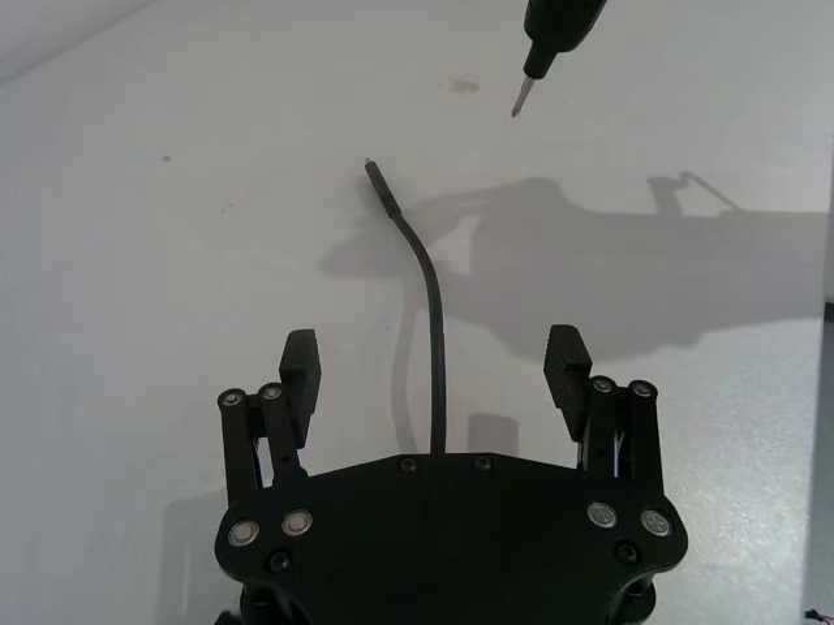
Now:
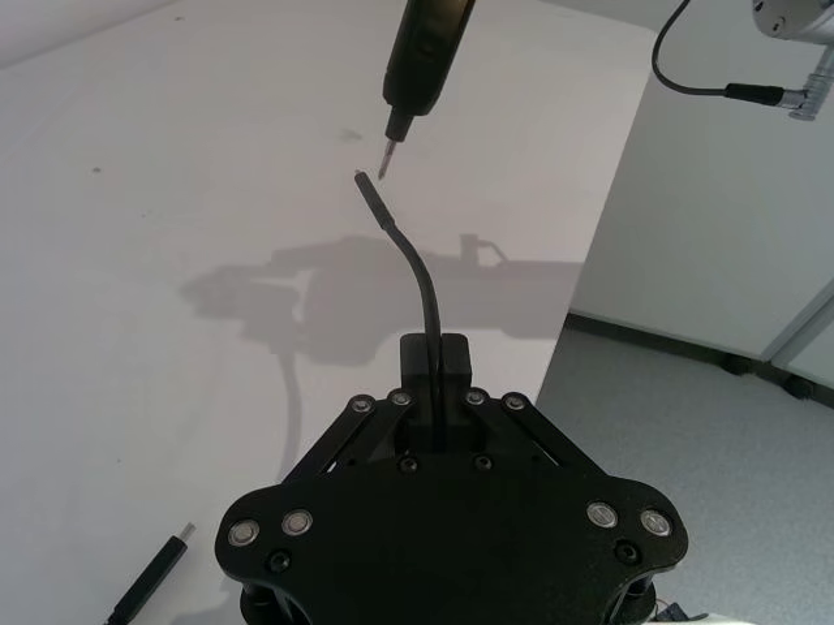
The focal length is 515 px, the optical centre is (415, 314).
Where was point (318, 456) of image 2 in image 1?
on the gripper
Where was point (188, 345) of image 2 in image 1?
hidden
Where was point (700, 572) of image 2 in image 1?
out of view
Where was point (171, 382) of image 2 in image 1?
hidden
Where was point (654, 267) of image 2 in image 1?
hidden
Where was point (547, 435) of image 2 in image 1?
on the gripper
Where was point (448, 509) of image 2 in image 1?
on the gripper
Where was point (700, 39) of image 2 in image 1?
out of view
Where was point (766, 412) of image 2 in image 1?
out of view
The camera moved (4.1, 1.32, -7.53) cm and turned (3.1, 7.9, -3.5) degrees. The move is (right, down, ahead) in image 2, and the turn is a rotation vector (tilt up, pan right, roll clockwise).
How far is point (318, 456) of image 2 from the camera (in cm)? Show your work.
Match in image 1: it moves with the camera, so can't triangulate
Depth by eye ≈ 12.9 cm
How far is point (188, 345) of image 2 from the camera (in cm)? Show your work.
Match in image 1: hidden, so can't triangulate
Depth by eye ≈ 27.7 cm
